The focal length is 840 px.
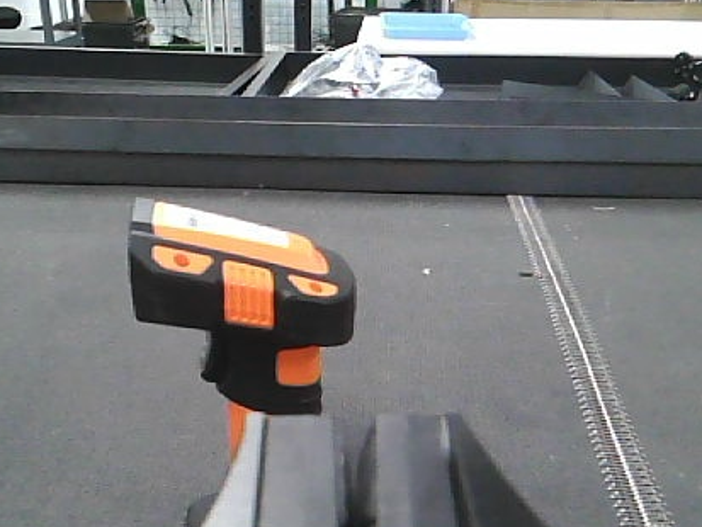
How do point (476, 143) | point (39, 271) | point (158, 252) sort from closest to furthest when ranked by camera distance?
point (158, 252)
point (39, 271)
point (476, 143)

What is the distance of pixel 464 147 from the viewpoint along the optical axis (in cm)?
92.1

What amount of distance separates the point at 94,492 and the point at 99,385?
0.381ft

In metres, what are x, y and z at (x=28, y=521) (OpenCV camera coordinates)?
(-0.173, 0.138, 0.457)

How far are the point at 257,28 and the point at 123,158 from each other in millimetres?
1123

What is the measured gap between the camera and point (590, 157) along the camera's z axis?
0.916 metres

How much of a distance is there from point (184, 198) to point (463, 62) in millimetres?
1201

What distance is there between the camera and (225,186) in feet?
3.133

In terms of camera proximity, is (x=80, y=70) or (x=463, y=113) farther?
(x=80, y=70)

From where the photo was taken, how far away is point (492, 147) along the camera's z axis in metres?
0.919

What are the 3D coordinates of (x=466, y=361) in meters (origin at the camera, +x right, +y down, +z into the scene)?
(0.084, 0.071, 0.615)

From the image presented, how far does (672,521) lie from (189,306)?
294 millimetres

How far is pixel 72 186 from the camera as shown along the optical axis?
95.7cm

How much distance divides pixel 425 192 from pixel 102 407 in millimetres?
491

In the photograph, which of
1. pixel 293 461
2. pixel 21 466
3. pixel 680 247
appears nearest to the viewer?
pixel 293 461

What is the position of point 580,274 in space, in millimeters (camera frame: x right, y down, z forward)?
(204, 10, 751)

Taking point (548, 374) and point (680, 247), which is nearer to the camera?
point (548, 374)

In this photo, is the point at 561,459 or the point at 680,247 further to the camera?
the point at 680,247

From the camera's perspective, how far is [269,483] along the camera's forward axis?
0.097m

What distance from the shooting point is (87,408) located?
0.553 meters

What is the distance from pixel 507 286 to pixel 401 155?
258 millimetres

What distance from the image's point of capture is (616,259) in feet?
2.561

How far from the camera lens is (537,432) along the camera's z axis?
536 millimetres
